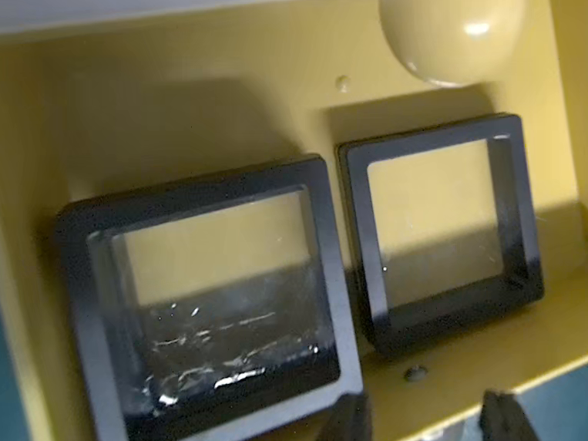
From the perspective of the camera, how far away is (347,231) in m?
0.198

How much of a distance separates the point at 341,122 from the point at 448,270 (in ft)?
0.231

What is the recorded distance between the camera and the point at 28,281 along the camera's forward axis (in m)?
0.141

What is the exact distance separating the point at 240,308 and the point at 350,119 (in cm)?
7.2

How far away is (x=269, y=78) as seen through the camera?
0.615 ft

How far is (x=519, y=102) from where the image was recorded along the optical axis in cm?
19.7

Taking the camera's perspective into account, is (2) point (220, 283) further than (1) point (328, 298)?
Yes

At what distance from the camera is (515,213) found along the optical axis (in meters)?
0.194

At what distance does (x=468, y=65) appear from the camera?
91 mm

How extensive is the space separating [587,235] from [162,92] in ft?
0.580

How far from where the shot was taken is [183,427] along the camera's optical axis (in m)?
0.163

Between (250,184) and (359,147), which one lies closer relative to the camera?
(250,184)

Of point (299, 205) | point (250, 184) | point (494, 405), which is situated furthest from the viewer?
point (299, 205)

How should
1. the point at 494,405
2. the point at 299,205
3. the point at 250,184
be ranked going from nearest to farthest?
the point at 494,405, the point at 250,184, the point at 299,205

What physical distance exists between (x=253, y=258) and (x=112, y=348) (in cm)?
5.1

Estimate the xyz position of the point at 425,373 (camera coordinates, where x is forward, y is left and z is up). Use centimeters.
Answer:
(17.9, -4.6, -4.8)

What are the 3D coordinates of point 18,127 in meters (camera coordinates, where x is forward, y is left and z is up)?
(0.152, 0.067, 0.024)

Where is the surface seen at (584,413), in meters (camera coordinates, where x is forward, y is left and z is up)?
(0.224, -0.132, -0.083)

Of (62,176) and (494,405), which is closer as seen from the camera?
(494,405)

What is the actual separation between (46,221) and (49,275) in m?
0.015

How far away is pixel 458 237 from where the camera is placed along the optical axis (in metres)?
0.204

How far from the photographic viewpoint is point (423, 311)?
7.88 inches
